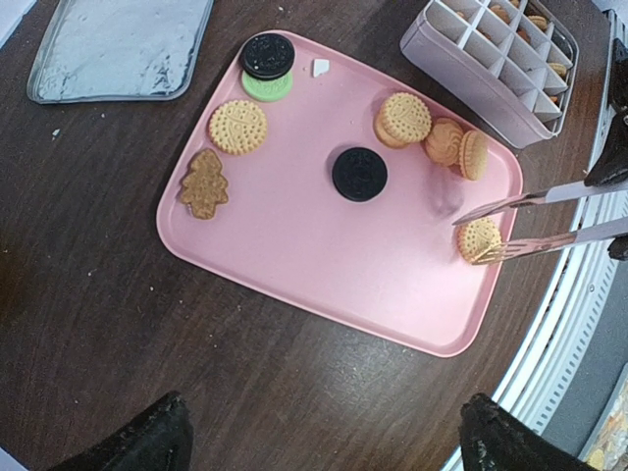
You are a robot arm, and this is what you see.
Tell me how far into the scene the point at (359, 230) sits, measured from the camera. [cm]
27.9 cm

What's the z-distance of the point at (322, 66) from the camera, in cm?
27.1 cm

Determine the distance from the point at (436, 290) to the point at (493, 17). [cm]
29.3 cm

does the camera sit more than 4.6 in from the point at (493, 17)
Yes

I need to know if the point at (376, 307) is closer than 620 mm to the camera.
Yes

